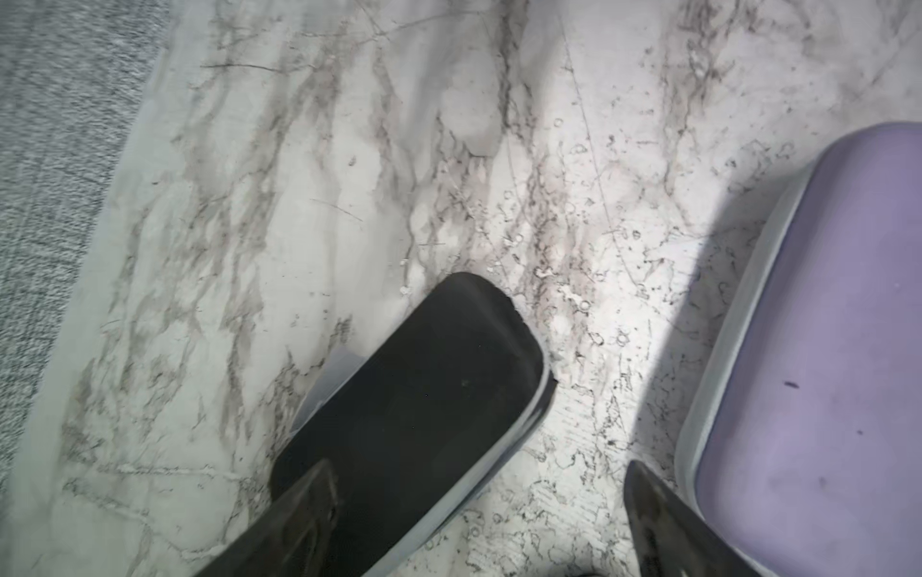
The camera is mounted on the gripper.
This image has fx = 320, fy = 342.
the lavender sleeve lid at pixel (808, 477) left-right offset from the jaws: Right 12 cm
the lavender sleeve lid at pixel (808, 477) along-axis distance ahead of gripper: 1 cm
